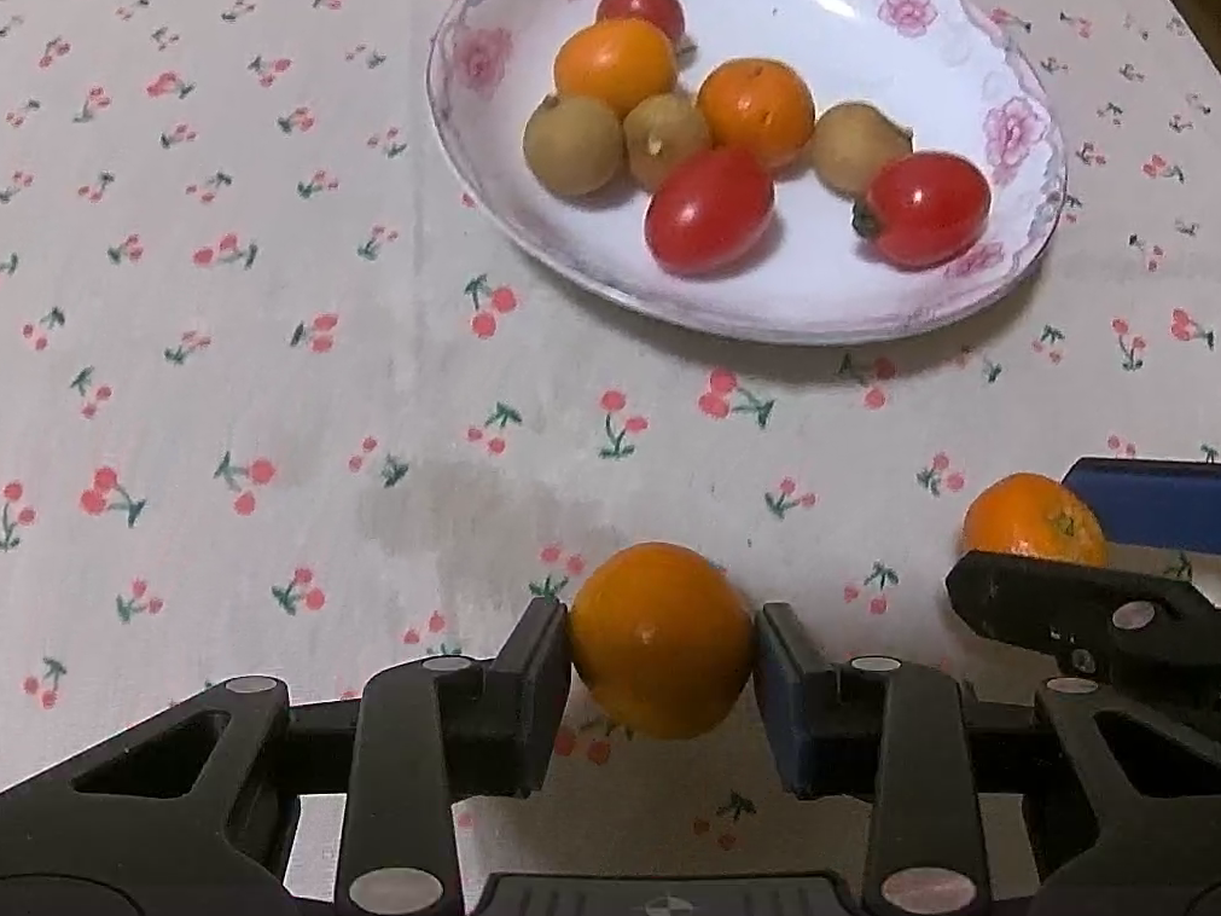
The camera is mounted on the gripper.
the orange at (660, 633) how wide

2.9 cm

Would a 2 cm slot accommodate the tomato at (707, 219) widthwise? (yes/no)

No

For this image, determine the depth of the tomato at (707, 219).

22.1 cm

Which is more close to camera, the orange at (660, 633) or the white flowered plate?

The orange

